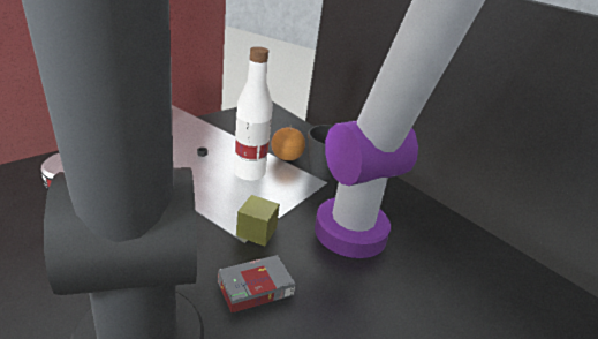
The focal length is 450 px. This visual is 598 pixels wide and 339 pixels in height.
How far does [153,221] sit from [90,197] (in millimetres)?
56

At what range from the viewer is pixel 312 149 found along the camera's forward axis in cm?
81.5

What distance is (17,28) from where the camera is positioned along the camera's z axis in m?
0.86

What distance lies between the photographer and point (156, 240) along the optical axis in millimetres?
357

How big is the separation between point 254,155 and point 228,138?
16.3 centimetres

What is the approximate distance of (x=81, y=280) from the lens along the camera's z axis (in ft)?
1.16

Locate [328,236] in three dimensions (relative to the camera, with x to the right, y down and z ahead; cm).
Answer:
(4.2, 9.9, 67.1)

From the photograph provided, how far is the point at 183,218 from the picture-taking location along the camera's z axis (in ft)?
1.20

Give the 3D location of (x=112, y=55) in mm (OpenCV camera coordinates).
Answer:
(-104, -63, 242)

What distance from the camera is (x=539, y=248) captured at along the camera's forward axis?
88.2 cm

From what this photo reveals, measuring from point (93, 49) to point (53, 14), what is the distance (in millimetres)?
25

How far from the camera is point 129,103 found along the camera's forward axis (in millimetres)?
267

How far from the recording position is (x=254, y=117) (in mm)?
740

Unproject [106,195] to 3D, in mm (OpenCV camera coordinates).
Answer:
(-138, 19, 312)

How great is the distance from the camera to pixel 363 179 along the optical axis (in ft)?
1.98
